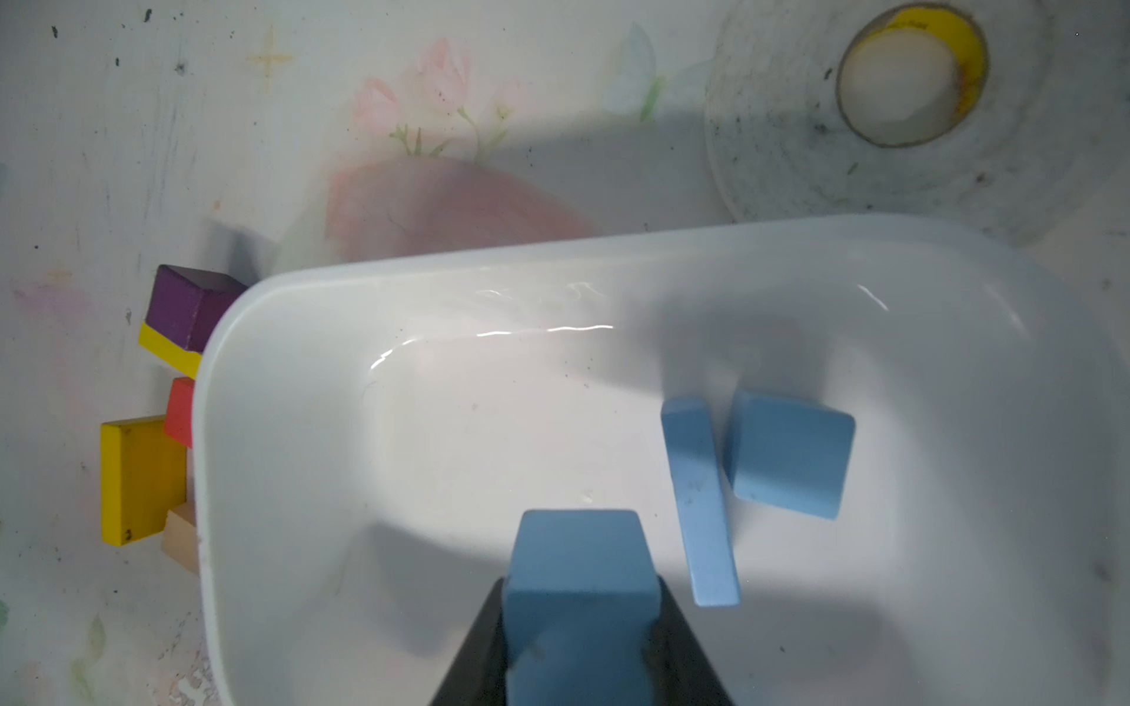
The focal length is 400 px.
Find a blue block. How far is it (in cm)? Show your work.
Position in the image: (688, 435)
Edges: (677, 507), (723, 498)
Apparent size = √((723 − 677)² + (507 − 498)²) = 47 px
Actual size ≈ 1.4 cm
Depth = focal length × actual size ÷ apparent size = 400 × 1.4 ÷ 47 = 11.9 cm
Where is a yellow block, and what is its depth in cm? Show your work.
Position in the image: (143, 457)
Edges: (143, 418), (144, 537)
Apparent size = √((144 − 143)² + (537 − 418)²) = 119 px
Actual size ≈ 6.0 cm
Depth = focal length × actual size ÷ apparent size = 400 × 6.0 ÷ 119 = 20.2 cm
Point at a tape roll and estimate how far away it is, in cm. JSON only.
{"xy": [1033, 143], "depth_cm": 12.4}
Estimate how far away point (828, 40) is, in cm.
13.8
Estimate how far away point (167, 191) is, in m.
0.220
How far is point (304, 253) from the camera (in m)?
0.200
